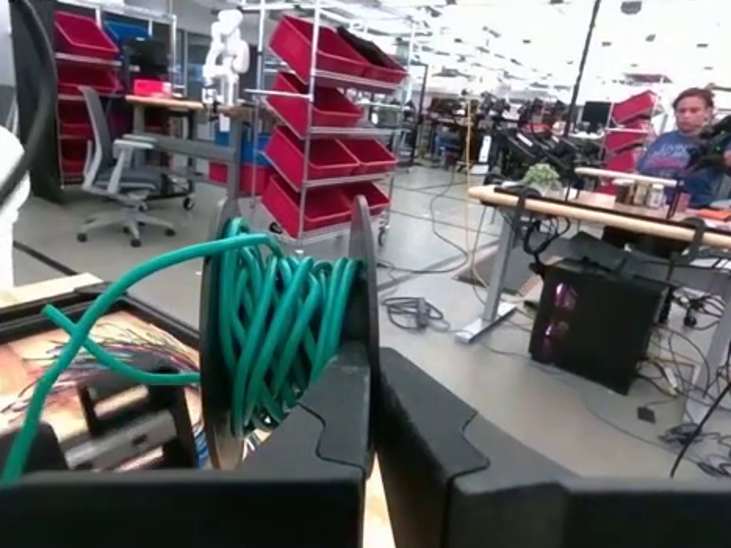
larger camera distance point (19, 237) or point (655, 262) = point (19, 237)
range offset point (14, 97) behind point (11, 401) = 3.43 metres
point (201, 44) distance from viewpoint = 4.75 metres
